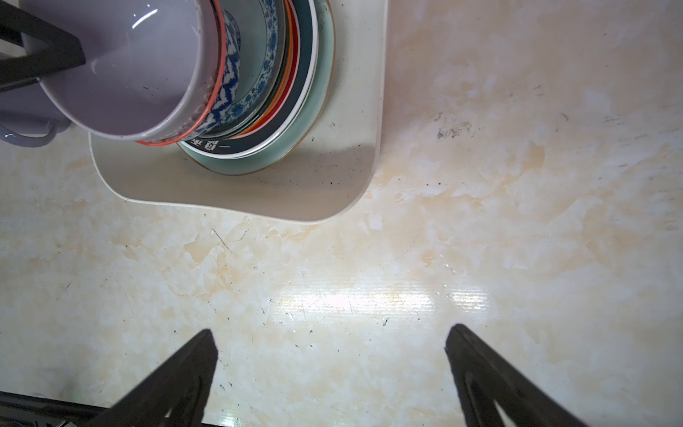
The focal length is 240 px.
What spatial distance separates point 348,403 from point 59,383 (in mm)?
496

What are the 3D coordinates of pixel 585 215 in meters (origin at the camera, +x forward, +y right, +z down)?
(0.185, 0.196, 0.009)

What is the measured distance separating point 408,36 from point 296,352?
1.035 ft

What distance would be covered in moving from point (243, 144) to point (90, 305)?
36.5 centimetres

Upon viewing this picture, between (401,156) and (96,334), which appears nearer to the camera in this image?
(401,156)

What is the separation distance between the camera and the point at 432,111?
20.7 centimetres

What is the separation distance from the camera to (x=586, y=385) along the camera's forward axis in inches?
7.71

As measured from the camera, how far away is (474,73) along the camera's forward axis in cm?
19.6

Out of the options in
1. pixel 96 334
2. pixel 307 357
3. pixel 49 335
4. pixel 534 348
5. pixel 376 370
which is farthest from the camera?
pixel 49 335

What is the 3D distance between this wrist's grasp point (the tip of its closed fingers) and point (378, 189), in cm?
15.2

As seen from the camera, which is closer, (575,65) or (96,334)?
(575,65)

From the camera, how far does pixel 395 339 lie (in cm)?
23.5

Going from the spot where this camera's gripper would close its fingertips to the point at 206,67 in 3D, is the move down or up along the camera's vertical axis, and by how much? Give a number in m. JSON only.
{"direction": "up", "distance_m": 0.128}

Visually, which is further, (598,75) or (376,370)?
(376,370)

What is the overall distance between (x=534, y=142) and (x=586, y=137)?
33 millimetres

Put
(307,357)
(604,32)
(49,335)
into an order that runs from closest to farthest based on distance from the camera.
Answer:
(604,32) < (307,357) < (49,335)

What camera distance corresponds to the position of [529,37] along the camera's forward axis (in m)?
0.184

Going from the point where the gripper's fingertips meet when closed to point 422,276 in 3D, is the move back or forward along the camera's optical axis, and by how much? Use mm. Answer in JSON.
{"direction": "forward", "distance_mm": 128}

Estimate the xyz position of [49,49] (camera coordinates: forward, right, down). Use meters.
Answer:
(0.146, -0.174, -0.089)

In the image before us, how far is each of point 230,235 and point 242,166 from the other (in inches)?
3.47

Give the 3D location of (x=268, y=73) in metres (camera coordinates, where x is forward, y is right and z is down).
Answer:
(0.201, -0.054, -0.103)

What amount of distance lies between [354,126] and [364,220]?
84mm

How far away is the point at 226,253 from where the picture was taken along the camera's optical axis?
11.01 inches

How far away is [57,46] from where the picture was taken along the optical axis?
149 mm

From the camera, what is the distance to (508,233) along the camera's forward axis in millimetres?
200

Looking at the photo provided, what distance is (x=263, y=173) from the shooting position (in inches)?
10.05

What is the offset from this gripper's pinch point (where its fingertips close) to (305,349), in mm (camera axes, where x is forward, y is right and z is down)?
(169, -30, 100)
